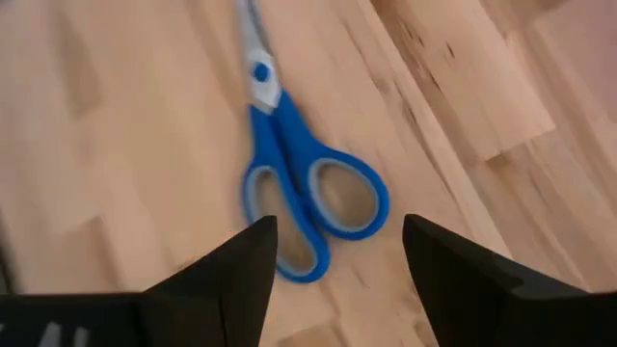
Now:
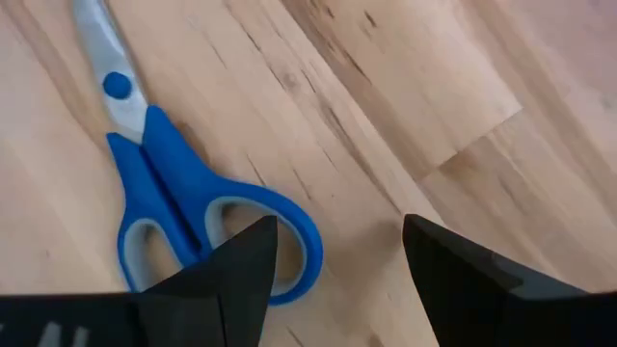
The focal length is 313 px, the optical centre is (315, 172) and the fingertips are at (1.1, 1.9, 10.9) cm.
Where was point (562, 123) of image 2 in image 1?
[586, 142]
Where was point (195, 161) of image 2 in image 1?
[305, 133]
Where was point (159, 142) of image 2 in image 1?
[282, 116]
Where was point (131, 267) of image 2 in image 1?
[250, 197]
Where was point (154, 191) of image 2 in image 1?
[276, 148]
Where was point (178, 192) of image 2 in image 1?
[293, 151]
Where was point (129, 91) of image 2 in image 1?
[268, 76]
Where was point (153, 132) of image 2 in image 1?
[282, 107]
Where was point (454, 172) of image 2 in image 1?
[496, 166]
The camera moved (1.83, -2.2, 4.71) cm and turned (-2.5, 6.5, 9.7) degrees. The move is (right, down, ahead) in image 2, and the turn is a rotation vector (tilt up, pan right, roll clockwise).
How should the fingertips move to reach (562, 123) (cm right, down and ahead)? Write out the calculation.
Match in image 1: (586, 142)
Lens distortion: small
With the camera's turn undone = (586, 142) rotated by (2.5, -6.5, -9.7) degrees = (522, 92)
Disparity in x = 522 - 562 = -40 px
Pixels from centre = 522 - 315 = 207 px
Depth = (focal length × move right - pixels from centre × move ahead) / disparity = (313 × 1.83 - 207 × 4.71) / (-40) = (572.79 - 974.97) / (-40) = -402.18 / (-40) = 10.1 cm
Right of the camera = (x - centre x) × depth / focal length = (562 - 315) × 10.1 / 313 = 8.0 cm
Down from the camera = (y - centre y) × depth / focal length = (123 - 172) × 10.1 / 313 = -1.6 cm
From the fingertips = (right, down, depth) - fingertips = (8.0, -1.6, 10.1) - (1.1, 1.9, 10.9) = (6.9, -3.5, -0.8) cm
Would the fingertips close on that exact spot? no
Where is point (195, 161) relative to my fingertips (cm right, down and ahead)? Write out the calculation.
Match in image 1: (305, 133)
Lens distortion: small
With the camera's turn undone = (305, 133) rotated by (2.5, -6.5, -9.7) degrees = (261, 124)
Disparity in x = 261 - 195 = 66 px
Pixels from centre = 261 - 315 = -54 px
Depth = (focal length × move right - pixels from centre × move ahead) / disparity = (313 × 1.83 - (-54) × 4.71) / 66 = (572.79 - (-254.34)) / 66 = 827.13 / 66 = 12.5 cm
Right of the camera = (x - centre x) × depth / focal length = (195 - 315) × 12.5 / 313 = -4.8 cm
Down from the camera = (y - centre y) × depth / focal length = (161 - 172) × 12.5 / 313 = -0.4 cm
From the fingertips = (right, down, depth) - fingertips = (-4.8, -0.4, 12.5) - (1.1, 1.9, 10.9) = (-5.9, -2.3, 1.6) cm
Would the fingertips close on that exact spot? no
